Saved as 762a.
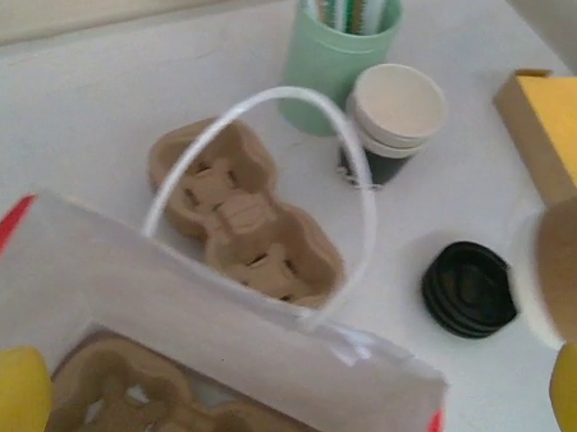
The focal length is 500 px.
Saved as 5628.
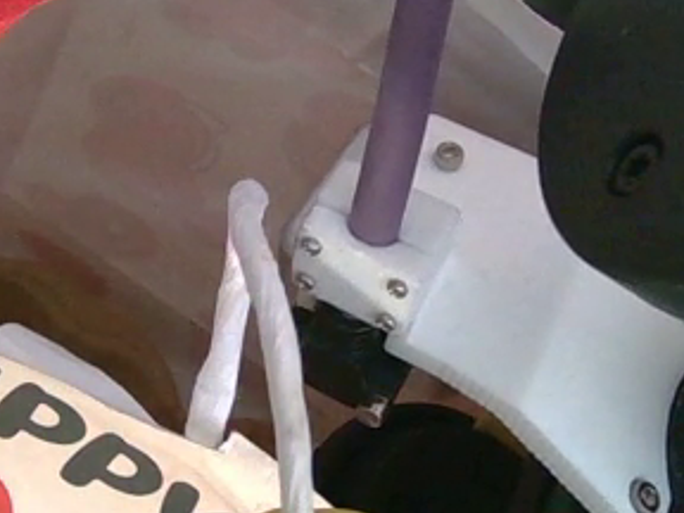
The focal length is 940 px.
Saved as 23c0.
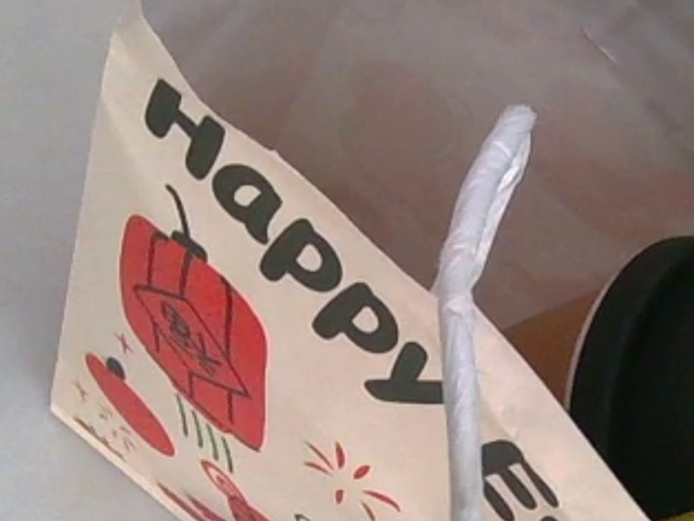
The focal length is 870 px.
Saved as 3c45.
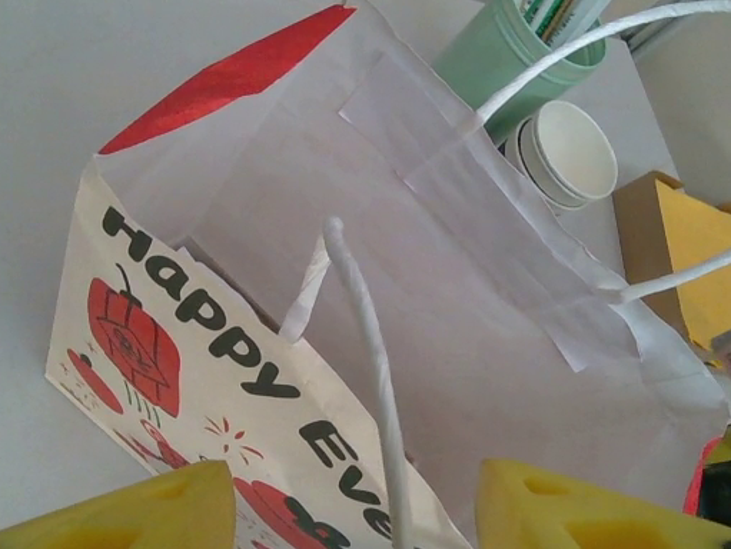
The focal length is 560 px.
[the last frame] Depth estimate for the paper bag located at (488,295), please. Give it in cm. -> 24.7 centimeters
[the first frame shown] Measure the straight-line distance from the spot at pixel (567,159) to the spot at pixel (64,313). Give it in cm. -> 53.9 centimeters
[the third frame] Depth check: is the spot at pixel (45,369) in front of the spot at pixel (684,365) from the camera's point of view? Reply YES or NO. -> NO
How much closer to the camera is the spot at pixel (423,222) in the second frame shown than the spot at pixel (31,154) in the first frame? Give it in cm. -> 36.4 centimeters
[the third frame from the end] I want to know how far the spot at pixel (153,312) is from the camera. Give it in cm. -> 34.9 centimeters
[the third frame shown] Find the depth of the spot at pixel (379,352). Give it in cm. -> 13.3 centimeters
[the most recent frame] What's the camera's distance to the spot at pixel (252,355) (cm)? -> 14.0 centimeters
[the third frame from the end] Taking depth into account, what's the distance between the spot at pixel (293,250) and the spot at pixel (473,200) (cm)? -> 3.3 centimeters
